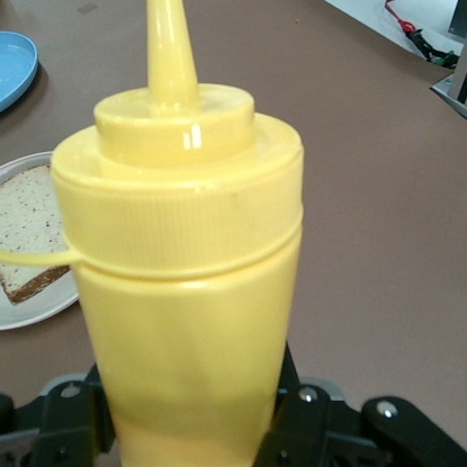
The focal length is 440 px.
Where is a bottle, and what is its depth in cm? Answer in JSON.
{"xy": [179, 190], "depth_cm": 8.2}
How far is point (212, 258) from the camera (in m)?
0.087
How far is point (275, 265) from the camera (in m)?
0.095
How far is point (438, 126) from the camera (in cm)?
46.0
